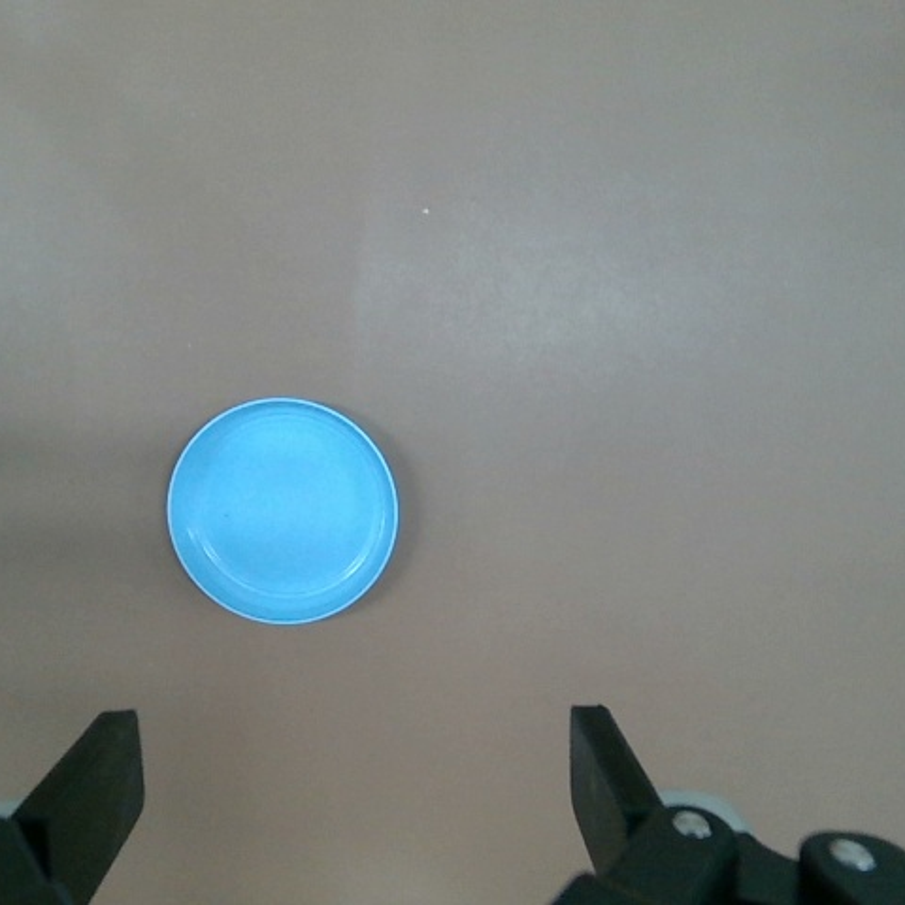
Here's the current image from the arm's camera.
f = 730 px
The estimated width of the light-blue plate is 19.9 centimeters.
